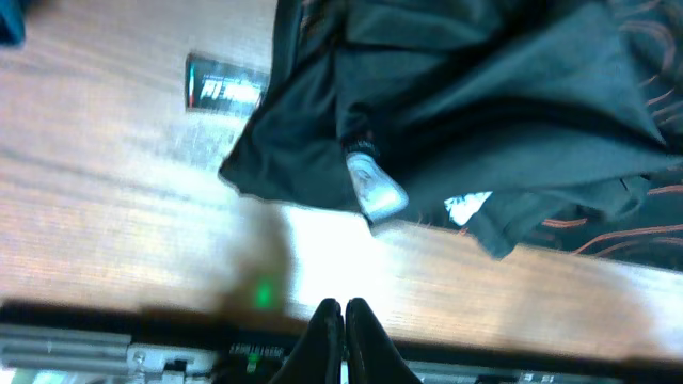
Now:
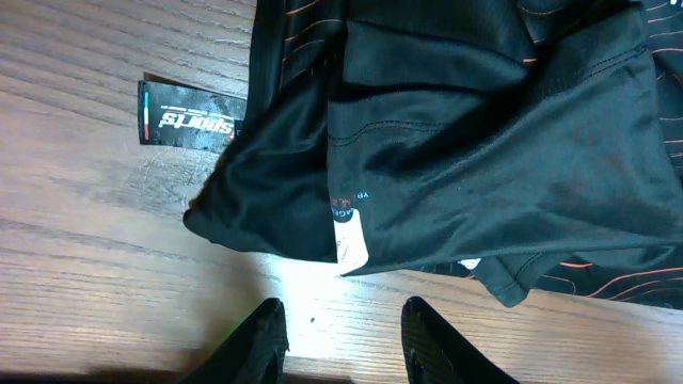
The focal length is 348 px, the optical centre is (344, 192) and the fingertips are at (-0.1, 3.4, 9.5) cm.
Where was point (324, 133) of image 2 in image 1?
[333, 99]
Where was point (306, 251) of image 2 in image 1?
[321, 200]
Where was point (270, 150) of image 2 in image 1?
[288, 115]
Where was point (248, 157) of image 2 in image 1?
[270, 118]
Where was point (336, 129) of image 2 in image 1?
[342, 78]
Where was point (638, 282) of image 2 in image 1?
[617, 241]
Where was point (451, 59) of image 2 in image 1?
[431, 27]
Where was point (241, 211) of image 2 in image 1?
[265, 164]
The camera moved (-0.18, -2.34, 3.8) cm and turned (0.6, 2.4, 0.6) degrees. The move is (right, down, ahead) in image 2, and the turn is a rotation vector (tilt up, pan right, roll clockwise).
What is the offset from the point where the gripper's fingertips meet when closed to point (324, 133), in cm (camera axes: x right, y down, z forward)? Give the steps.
Same point in image 1: (333, 99)
Lens distortion: small
Without the rotation = (333, 99) rotated by (-0.6, -2.4, -0.6) degrees = (317, 103)
Disparity in y = 103 - 133 = -30 px
Pixels from centre = 103 - 192 = -89 px
Depth = (focal length · move down - pixels from centre · move ahead) / disparity = (348 · (-2.34) - (-89) · 3.8) / (-30) = (-814.32 - (-338.2)) / (-30) = -476.12 / (-30) = 15.9 cm
Right of the camera = (x - centre x) · depth / focal length = (324 - 344) · 15.9 / 348 = -0.9 cm
Down from the camera = (y - centre y) · depth / focal length = (133 - 192) · 15.9 / 348 = -2.7 cm
Offset = (right, down, depth) - fingertips = (-0.9, -2.7, 15.9) - (-0.1, 3.4, 9.5) = (-0.8, -6.1, 6.4) cm
If I closed now, would that point be between the fingertips? no
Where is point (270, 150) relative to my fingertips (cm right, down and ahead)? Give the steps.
Same point in image 1: (288, 115)
Lens distortion: small
Without the rotation = (288, 115) rotated by (-0.6, -2.4, -0.6) degrees = (272, 119)
Disparity in y = 119 - 150 = -31 px
Pixels from centre = 119 - 192 = -73 px
Depth = (focal length · move down - pixels from centre · move ahead) / disparity = (348 · (-2.34) - (-73) · 3.8) / (-31) = (-814.32 - (-277.4)) / (-31) = -536.92 / (-31) = 17.3 cm
Right of the camera = (x - centre x) · depth / focal length = (270 - 344) · 17.3 / 348 = -3.7 cm
Down from the camera = (y - centre y) · depth / focal length = (150 - 192) · 17.3 / 348 = -2.1 cm
Offset = (right, down, depth) - fingertips = (-3.7, -2.1, 17.3) - (-0.1, 3.4, 9.5) = (-3.6, -5.5, 7.8) cm
If I closed now, would that point be between the fingertips? no
